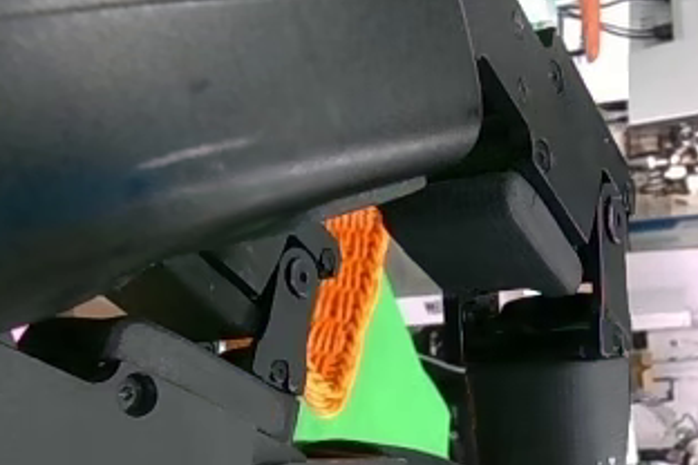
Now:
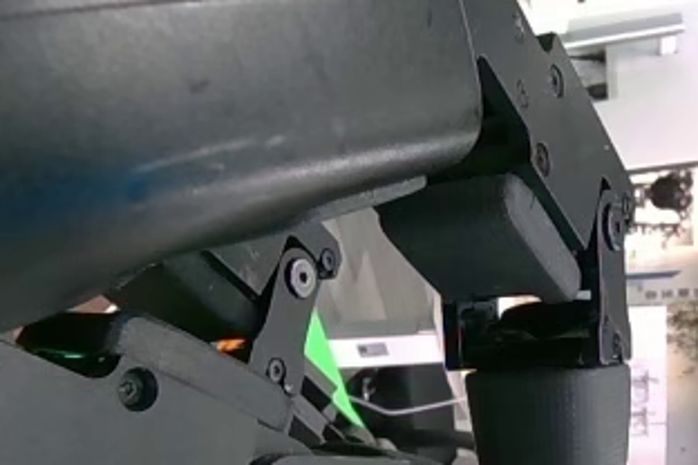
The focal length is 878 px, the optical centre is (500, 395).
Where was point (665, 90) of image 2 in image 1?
out of view
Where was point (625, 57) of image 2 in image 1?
out of view
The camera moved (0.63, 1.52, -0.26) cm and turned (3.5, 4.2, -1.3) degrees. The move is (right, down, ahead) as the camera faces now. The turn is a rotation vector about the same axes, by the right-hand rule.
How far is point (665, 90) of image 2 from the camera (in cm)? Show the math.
Same point in image 1: out of view, so can't triangulate
Estimated depth ≈ 149.0 cm
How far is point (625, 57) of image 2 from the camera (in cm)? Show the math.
Same point in image 1: out of view, so can't triangulate
Estimated depth ≈ 156.6 cm
